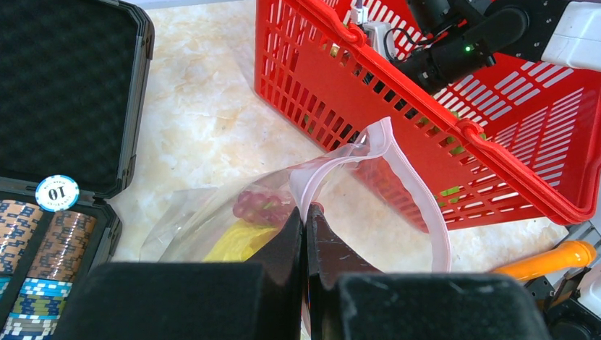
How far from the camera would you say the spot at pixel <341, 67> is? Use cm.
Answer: Approx. 35.6 centimetres
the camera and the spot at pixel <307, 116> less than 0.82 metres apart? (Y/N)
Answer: Y
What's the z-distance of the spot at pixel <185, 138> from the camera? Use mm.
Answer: Approx. 471 millimetres
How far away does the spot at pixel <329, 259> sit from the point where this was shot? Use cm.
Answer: Approx. 8.4 centimetres
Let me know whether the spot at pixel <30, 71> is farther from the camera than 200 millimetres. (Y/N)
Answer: Y
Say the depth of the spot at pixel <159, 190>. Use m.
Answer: Approx. 0.430 metres
